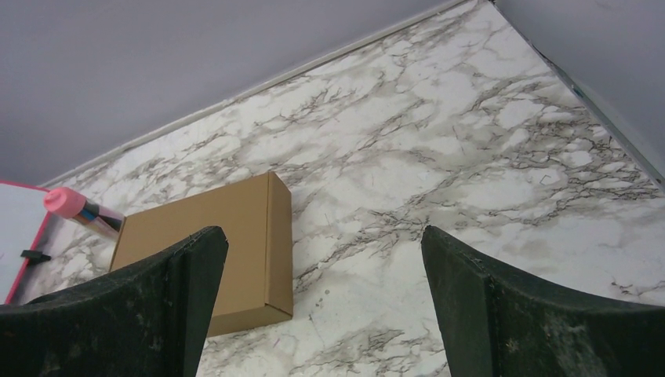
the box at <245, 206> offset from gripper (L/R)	left by 11 centimetres
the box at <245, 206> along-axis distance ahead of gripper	19 centimetres
